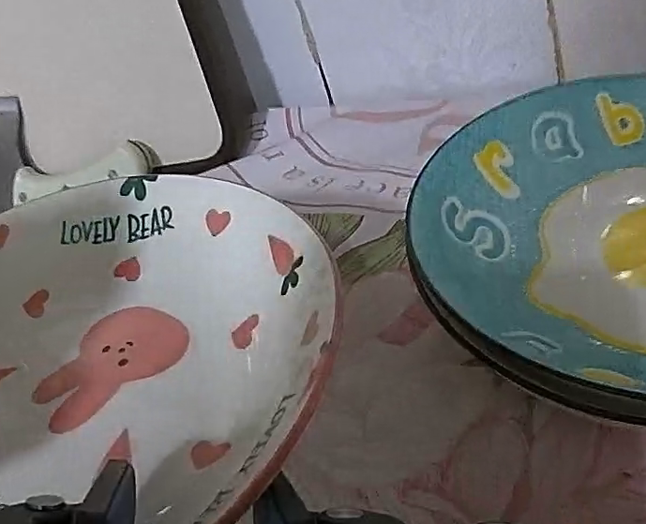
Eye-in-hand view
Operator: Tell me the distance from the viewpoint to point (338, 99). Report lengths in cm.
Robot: ~45.4 cm
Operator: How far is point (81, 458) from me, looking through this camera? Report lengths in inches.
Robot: ~6.7 in
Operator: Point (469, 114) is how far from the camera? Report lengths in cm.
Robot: ~40.1 cm
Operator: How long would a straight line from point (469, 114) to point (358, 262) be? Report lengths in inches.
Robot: ~5.5 in
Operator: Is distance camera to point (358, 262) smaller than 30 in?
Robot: yes
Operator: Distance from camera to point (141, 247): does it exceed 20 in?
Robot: no
